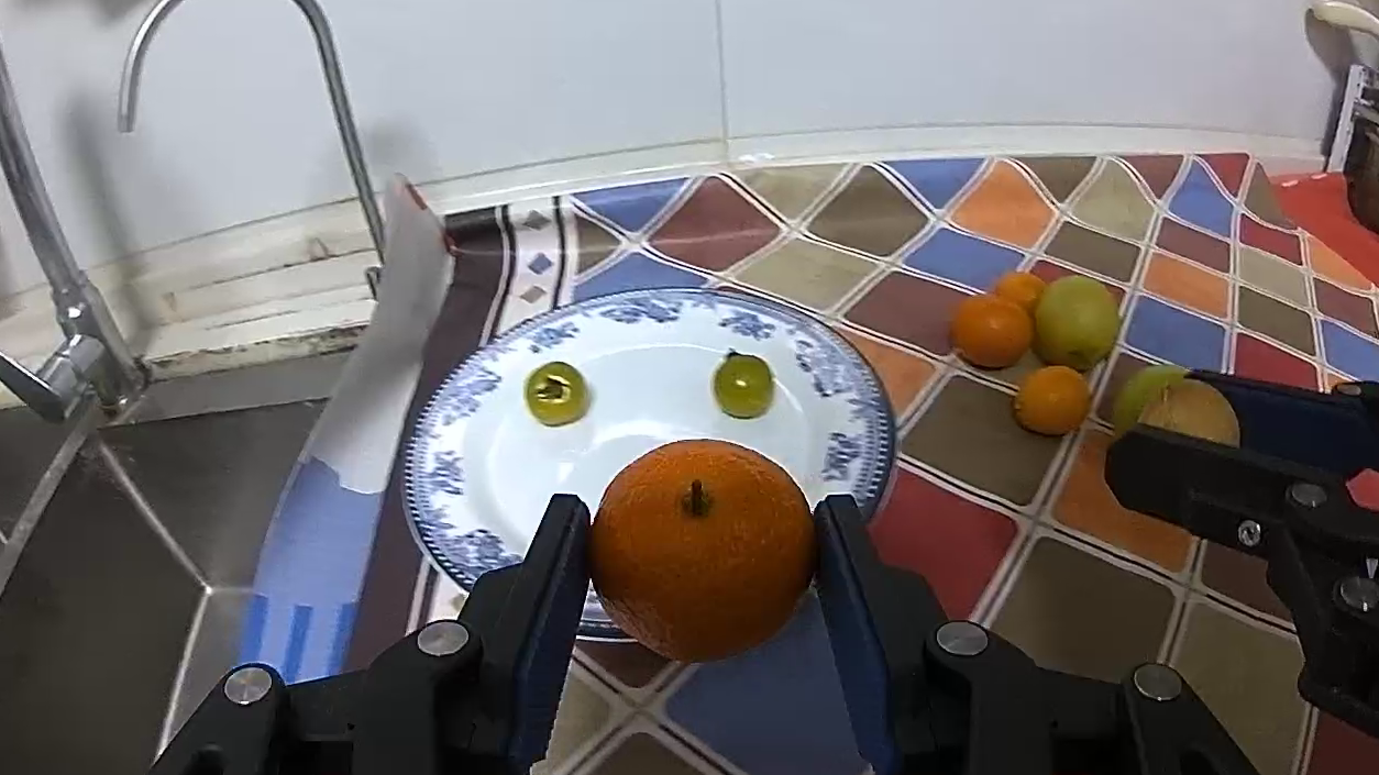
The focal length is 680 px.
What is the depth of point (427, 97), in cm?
40.5
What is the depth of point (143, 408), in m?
0.378
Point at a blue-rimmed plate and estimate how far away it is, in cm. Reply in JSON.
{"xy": [467, 463], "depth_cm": 29.0}
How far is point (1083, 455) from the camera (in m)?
0.275
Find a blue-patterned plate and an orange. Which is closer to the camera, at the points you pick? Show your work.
Blue-patterned plate: at (861, 413), depth: about 29.4 cm
Orange: at (702, 550), depth: about 10.1 cm
Depths: 10.1 < 29.4
Closer: orange
